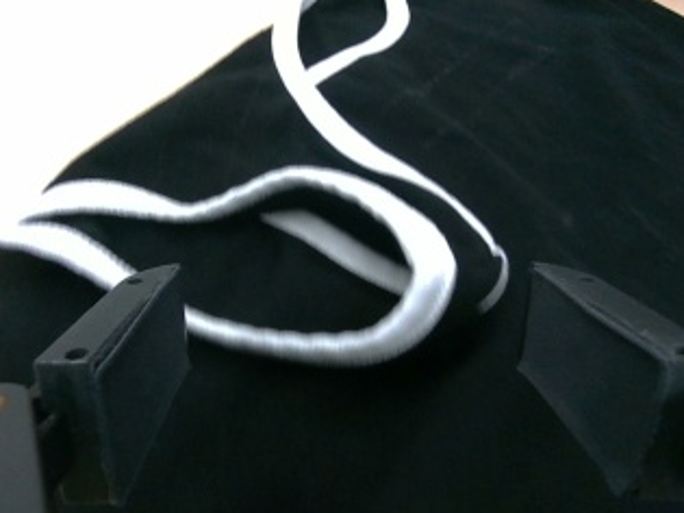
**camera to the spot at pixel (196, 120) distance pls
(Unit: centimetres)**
17.8

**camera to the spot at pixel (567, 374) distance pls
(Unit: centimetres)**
8.6

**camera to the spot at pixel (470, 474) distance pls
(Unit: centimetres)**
12.5

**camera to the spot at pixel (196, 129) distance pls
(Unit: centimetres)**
17.7

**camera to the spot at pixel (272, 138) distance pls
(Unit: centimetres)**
18.1

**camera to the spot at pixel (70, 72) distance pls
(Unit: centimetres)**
20.3

